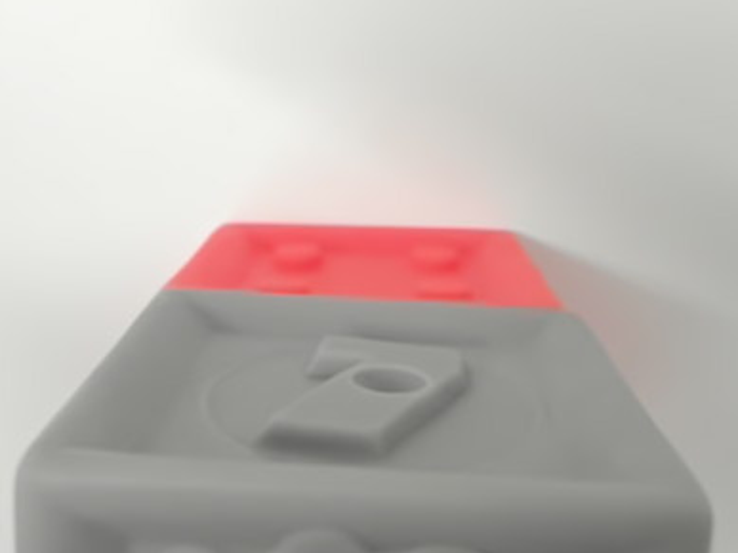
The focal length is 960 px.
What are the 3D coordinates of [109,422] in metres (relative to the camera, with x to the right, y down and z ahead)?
(-0.023, 0.013, 0.085)

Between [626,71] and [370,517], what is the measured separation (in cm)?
11.7

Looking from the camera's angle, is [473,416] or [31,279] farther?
[31,279]

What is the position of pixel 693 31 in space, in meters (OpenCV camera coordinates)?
(0.055, -0.041, 0.167)

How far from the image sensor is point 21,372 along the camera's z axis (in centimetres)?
18.2

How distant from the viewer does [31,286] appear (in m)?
0.179

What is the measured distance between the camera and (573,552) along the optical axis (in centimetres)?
7.6

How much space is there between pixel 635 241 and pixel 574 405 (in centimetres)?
8.4

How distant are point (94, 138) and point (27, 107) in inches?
0.48

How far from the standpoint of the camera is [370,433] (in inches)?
3.36

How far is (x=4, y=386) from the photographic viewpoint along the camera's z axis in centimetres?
18.3

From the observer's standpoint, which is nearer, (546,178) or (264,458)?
(264,458)

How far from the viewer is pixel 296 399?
0.307 ft

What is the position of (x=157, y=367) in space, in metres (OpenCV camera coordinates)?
(-0.022, 0.009, 0.099)

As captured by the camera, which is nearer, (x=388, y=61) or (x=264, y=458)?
(x=264, y=458)

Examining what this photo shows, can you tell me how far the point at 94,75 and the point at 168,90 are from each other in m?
0.013

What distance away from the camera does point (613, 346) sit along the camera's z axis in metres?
0.179

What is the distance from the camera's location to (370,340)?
11.0 centimetres

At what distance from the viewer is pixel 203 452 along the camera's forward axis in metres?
0.082

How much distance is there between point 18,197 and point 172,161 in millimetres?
29
